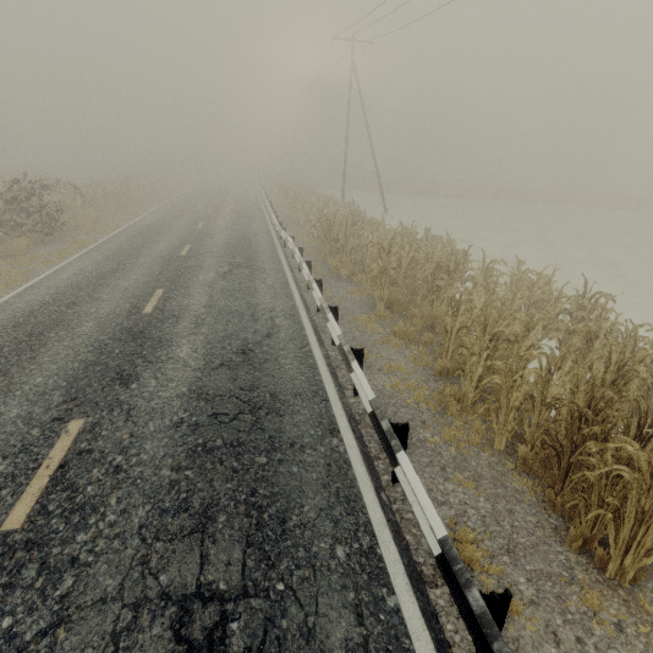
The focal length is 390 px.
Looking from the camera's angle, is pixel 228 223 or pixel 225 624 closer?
pixel 225 624

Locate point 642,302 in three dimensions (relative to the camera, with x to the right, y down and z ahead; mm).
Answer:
(12075, -921, 14263)

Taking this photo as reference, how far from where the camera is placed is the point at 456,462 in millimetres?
5380

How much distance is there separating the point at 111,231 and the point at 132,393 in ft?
53.0

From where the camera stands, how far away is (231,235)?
18.6 meters

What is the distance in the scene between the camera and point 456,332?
25.0 ft

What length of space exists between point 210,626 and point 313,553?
104cm

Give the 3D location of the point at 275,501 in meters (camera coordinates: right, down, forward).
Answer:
(-0.55, 1.95, 4.46)

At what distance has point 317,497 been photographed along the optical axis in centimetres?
456

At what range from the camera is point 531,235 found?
93.0ft

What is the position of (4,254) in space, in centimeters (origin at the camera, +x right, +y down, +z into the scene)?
(-1156, -261, 1469)

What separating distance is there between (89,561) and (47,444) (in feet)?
6.78

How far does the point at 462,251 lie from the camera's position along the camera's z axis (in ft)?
43.1

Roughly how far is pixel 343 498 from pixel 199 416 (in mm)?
2455

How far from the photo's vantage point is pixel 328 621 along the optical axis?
3.35 meters

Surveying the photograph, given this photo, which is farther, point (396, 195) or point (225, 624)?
point (396, 195)

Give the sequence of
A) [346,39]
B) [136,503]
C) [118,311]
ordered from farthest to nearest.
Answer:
1. [346,39]
2. [118,311]
3. [136,503]

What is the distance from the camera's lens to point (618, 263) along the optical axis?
2080 centimetres

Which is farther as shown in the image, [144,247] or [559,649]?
[144,247]

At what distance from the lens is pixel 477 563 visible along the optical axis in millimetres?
3896

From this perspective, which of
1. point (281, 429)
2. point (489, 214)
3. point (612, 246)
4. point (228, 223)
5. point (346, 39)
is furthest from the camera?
point (489, 214)
